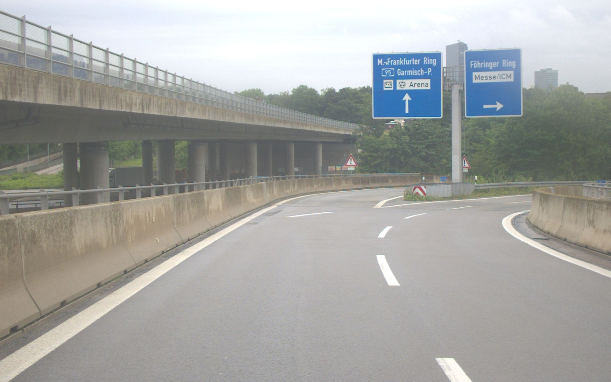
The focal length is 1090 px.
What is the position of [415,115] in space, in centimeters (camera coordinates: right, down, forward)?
(736, -471, 7193)

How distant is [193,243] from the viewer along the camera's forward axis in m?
22.7

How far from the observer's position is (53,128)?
38065mm

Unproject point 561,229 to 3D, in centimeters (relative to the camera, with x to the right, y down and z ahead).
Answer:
(657, 108, 2778)

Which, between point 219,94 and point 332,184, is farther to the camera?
point 332,184

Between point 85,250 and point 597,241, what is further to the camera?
point 597,241

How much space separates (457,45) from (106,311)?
60.8 m

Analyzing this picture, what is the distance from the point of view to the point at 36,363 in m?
8.61

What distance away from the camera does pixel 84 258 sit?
43.0 feet

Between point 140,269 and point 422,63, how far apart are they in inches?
2246

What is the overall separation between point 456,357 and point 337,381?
5.15 feet

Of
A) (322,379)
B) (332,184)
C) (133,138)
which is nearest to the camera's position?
(322,379)

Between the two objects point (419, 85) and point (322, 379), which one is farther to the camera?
point (419, 85)

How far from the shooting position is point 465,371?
27.5 feet

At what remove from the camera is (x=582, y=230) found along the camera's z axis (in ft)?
81.0

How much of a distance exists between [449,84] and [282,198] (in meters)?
20.7

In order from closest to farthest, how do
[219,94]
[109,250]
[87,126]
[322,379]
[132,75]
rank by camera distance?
[322,379], [109,250], [132,75], [87,126], [219,94]

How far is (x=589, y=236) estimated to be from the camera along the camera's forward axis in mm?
23461

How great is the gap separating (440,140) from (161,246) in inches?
2113

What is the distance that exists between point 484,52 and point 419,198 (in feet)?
42.3

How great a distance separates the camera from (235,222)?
1277 inches

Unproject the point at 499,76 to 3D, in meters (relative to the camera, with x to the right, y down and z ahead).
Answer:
(12.57, -7.02, 69.82)

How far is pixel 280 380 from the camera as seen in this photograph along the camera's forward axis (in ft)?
26.5
